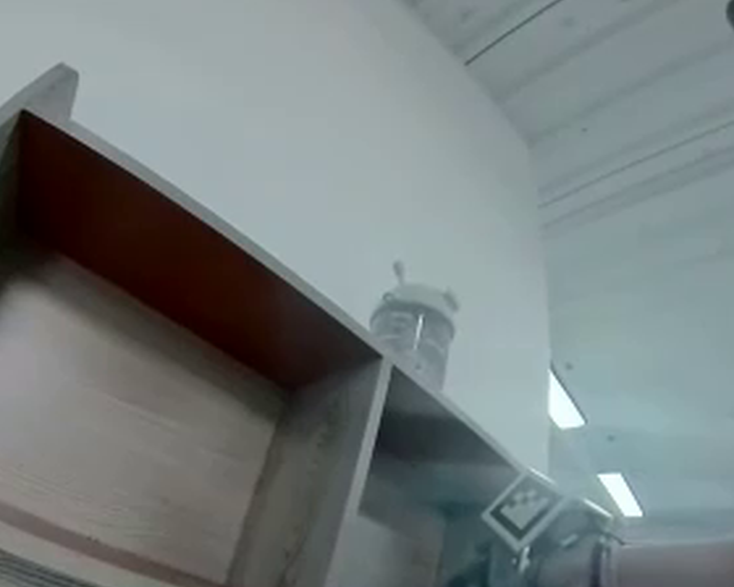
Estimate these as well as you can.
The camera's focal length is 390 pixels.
<question>Identify the one closer to the camera: the spot at pixel (x=242, y=155) or the spot at pixel (x=559, y=263).</question>
<answer>the spot at pixel (x=242, y=155)</answer>
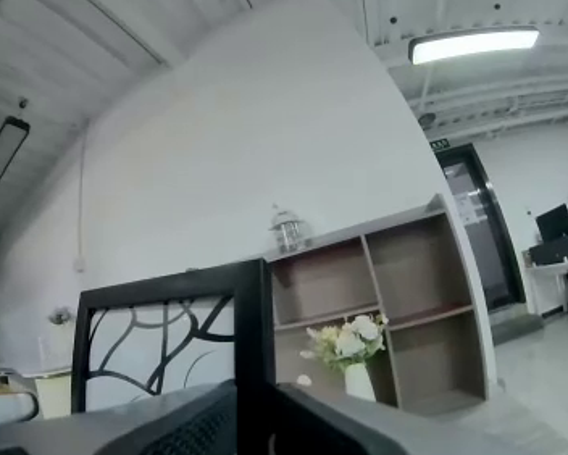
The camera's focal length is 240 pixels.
<question>Identify the one closer to the camera: the spot at pixel (x=110, y=175) or the spot at pixel (x=405, y=158).</question>
<answer>the spot at pixel (x=405, y=158)</answer>
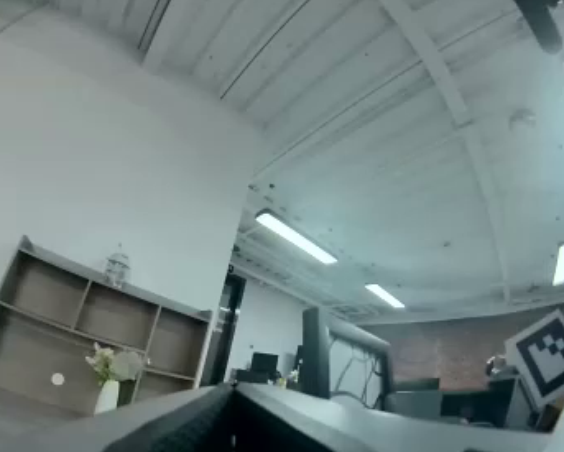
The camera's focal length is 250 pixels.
<question>Identify the one closer to the camera: the spot at pixel (x=337, y=129) or the spot at pixel (x=283, y=293).</question>
<answer>the spot at pixel (x=337, y=129)</answer>
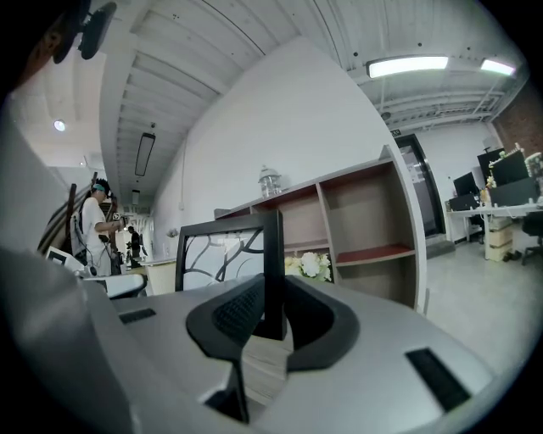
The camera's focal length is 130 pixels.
<question>Identify the one closer to the camera: the spot at pixel (x=164, y=145) or the spot at pixel (x=197, y=154).</question>
<answer>the spot at pixel (x=197, y=154)</answer>
